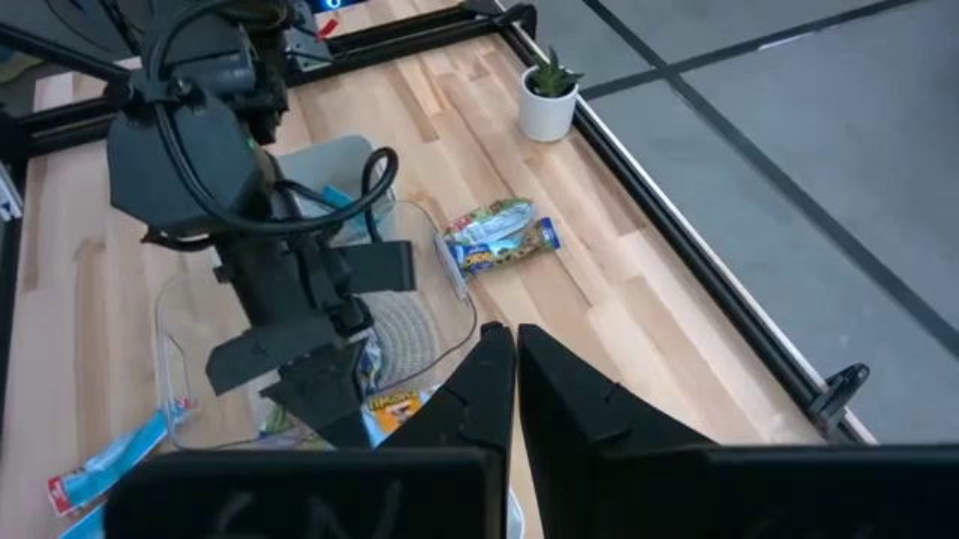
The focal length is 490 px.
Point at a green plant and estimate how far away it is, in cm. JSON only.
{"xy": [555, 81], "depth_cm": 62.6}
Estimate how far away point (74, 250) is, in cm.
58.9
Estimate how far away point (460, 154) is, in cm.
67.0
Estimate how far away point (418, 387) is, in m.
0.485
